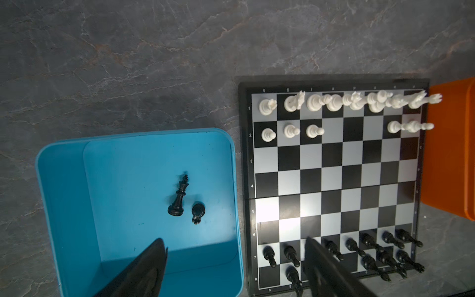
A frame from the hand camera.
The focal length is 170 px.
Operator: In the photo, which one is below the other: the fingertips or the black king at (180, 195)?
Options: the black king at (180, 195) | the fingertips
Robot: the fingertips
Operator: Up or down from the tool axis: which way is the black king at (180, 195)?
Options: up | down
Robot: down
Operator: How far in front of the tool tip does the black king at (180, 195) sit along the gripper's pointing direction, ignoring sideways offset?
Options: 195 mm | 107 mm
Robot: 107 mm
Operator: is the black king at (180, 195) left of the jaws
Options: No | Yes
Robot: Yes
